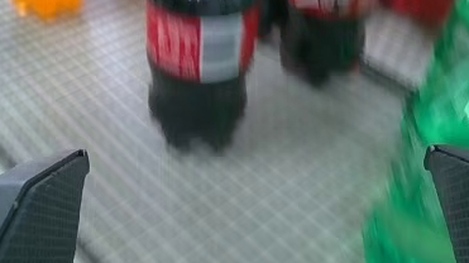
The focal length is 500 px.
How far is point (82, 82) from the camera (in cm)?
36.5
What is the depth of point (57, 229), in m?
0.082
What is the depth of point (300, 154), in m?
0.328
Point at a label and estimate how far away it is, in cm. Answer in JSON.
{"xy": [210, 48], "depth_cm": 27.8}
